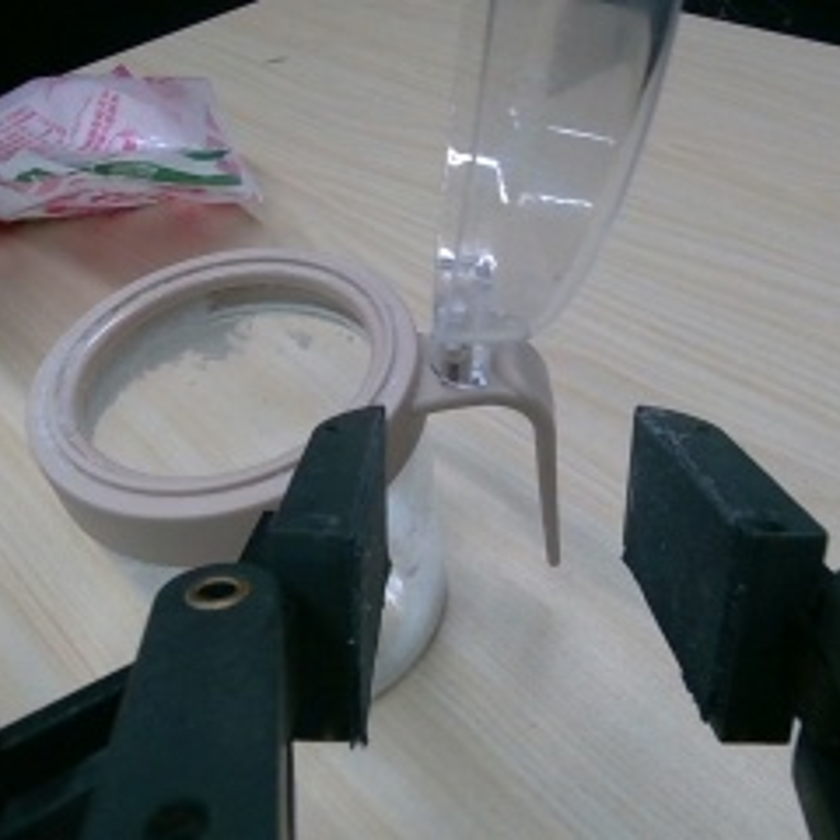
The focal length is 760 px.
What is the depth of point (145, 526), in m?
0.130
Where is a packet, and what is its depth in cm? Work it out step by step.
Pixel: (92, 145)
Edges: (63, 80), (75, 216)
Apparent span = sqrt((75 - 63)**2 + (216 - 80)**2) = 137 px
Actual span ~ 6.6 cm
Depth = focal length * actual span / apparent span = 760 * 6.6 / 137 = 36.6 cm
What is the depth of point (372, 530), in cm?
8.3
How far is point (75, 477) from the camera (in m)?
0.135
